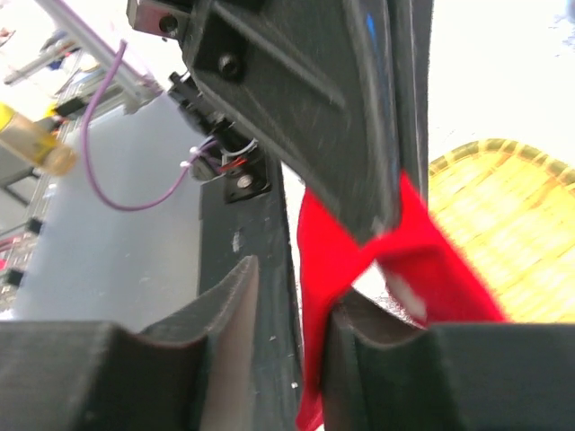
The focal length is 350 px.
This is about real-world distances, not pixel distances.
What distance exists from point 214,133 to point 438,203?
29.3cm

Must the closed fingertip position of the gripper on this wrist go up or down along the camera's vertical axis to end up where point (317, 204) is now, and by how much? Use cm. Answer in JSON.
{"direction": "up", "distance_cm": 2.3}

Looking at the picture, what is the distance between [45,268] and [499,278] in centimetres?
67.0

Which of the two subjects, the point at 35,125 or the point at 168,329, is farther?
the point at 35,125

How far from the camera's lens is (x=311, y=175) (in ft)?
0.31

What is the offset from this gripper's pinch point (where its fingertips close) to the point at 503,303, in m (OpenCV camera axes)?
(0.171, 0.046, 0.125)

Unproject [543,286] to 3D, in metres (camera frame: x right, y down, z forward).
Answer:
(0.196, 0.052, 0.268)

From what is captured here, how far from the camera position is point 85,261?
559mm

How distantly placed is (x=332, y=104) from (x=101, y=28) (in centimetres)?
75.7

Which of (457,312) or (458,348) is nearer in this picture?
(458,348)

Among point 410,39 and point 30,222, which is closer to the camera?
point 410,39

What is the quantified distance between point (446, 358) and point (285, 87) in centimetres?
8.2

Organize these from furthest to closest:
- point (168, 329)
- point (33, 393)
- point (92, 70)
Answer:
1. point (92, 70)
2. point (168, 329)
3. point (33, 393)

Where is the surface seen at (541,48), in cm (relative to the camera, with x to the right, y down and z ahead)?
(28.3, -19.0, 38.9)

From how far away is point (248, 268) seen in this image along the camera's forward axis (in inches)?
4.98

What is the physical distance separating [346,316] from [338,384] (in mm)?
15

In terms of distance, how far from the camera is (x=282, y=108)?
0.10 metres

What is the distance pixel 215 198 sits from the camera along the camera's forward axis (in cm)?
49.7

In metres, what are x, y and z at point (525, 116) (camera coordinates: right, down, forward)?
(0.243, -0.106, 0.357)

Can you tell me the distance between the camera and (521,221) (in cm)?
29.9

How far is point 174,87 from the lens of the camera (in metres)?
0.41

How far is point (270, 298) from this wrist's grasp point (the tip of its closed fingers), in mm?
239

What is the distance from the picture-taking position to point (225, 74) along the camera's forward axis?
0.360ft

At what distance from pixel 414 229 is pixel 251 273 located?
6.4cm

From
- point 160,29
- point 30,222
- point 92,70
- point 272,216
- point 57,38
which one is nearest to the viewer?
point 160,29

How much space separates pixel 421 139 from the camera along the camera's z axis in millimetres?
89

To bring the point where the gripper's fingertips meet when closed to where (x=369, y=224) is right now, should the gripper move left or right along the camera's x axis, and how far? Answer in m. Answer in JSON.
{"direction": "right", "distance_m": 0.021}
